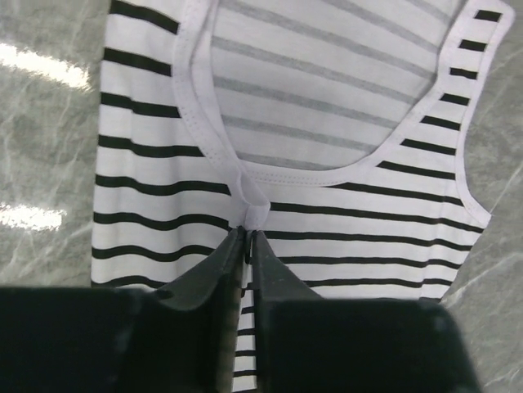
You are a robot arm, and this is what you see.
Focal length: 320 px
If the white neckline seen at (x=211, y=137) slid steadily rightward across the picture while the armhole seen at (x=478, y=212) stayed put, would their side-to-side gap shrink at first? -> yes
Does the armhole seen at (x=478, y=212) appear somewhere other than right of the photo's centre? -> no
